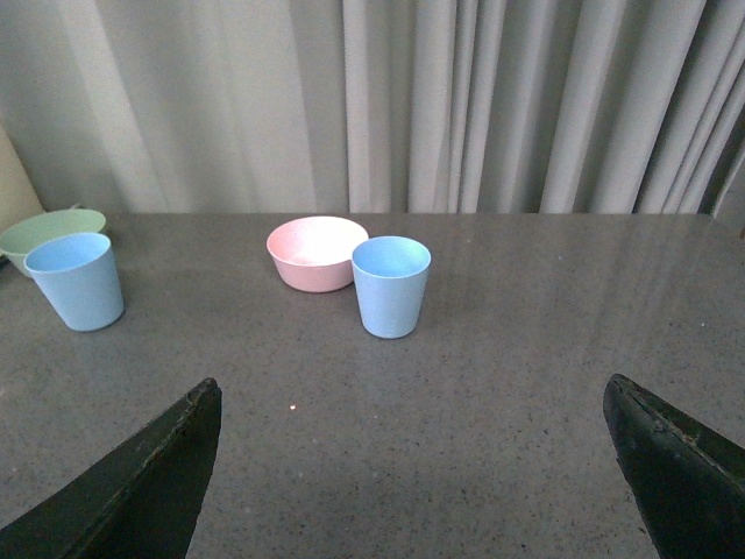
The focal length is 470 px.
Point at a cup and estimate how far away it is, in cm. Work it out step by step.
Pixel: (389, 264)
Opposite edges: (391, 236), (391, 338)
Size in pixels = 338 - 236 = 102 px
Physical size: about 10.3 cm
Depth = focal length * physical size / size in pixels = 470 * 10.3 / 102 = 47.5 cm
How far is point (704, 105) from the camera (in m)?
0.598
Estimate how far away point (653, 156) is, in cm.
66.9
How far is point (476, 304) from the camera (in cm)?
52.1
